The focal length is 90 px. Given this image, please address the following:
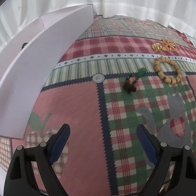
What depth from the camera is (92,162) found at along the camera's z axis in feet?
0.388

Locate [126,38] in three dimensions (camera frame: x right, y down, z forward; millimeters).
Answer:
(85, -186, 238)

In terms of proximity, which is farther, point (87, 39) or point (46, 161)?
point (87, 39)

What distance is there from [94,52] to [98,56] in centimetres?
1.8

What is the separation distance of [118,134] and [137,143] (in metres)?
0.035

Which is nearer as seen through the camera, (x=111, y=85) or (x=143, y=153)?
(x=143, y=153)

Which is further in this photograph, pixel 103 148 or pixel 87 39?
pixel 87 39

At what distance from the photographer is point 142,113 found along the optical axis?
146 mm

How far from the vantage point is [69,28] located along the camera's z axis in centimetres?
19.1

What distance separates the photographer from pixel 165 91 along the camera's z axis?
159 mm

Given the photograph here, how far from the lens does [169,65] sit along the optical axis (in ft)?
0.608

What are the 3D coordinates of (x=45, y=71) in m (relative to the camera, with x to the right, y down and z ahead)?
(-0.118, -0.059, 0.181)

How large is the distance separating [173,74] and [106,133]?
218 mm

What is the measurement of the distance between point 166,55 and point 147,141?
0.869 feet

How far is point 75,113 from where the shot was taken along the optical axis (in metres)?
0.155

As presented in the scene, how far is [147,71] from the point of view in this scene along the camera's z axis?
0.182m

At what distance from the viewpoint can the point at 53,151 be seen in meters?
0.064

